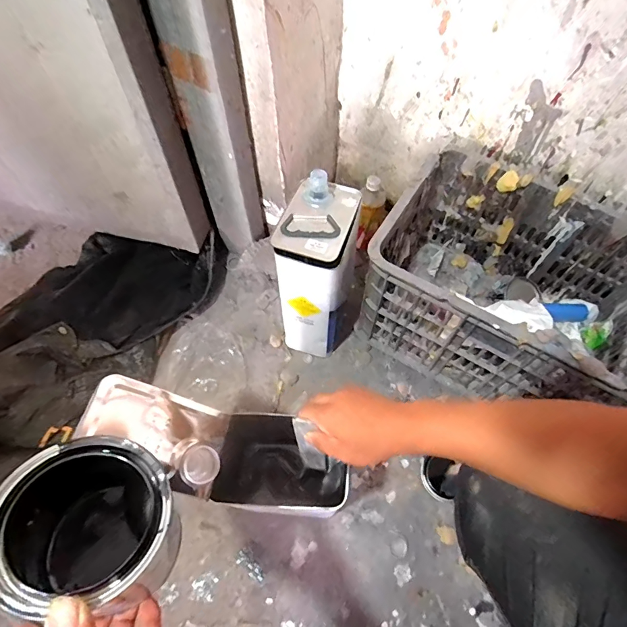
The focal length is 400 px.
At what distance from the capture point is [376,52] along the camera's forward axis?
0.773m

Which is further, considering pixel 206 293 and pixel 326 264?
pixel 206 293

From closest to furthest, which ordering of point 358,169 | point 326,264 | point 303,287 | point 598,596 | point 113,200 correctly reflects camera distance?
point 598,596 → point 326,264 → point 303,287 → point 113,200 → point 358,169

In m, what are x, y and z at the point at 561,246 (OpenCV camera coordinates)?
(0.500, -0.135, 0.784)

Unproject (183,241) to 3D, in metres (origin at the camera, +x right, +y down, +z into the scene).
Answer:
(-0.280, -0.152, 0.888)

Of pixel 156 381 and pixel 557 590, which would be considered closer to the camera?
pixel 557 590

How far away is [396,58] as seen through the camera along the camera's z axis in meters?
0.762

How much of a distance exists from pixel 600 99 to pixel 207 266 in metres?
0.785

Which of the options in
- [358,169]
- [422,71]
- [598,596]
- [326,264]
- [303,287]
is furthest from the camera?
[358,169]

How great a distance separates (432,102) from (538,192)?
0.267m

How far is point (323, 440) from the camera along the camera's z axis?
41.3 cm

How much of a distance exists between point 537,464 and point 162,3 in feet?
2.364

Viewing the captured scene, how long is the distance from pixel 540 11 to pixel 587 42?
0.275 ft

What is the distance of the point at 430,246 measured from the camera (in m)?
0.936

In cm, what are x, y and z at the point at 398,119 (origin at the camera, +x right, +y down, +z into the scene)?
(18.0, -40.5, 85.3)

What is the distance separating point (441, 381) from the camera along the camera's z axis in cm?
78.7

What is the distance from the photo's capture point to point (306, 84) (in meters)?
0.757

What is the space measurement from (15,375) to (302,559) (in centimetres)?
63.2

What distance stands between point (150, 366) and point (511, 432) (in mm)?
714

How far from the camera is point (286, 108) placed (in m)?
0.723

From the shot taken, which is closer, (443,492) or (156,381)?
(443,492)

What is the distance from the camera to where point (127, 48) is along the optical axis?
566 mm

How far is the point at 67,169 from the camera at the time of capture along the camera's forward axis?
0.798 metres
